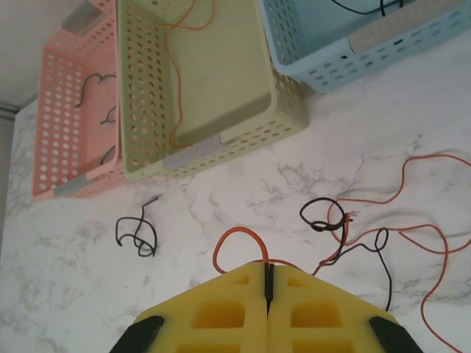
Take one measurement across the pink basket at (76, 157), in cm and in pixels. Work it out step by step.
Actual span ≈ 29.7 cm
Edge pixels: (70, 14), (79, 196)
Span in pixels = √((79 - 70)² + (196 - 14)²) = 182 px
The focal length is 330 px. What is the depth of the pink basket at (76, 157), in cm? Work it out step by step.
Depth = focal length × actual span / span in pixels = 330 × 29.7 / 182 = 53.9 cm
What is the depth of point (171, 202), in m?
0.441
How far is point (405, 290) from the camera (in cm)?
27.2
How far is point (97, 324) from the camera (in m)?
0.476
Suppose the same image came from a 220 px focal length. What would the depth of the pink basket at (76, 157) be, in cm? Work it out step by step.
Depth = focal length × actual span / span in pixels = 220 × 29.7 / 182 = 35.9 cm
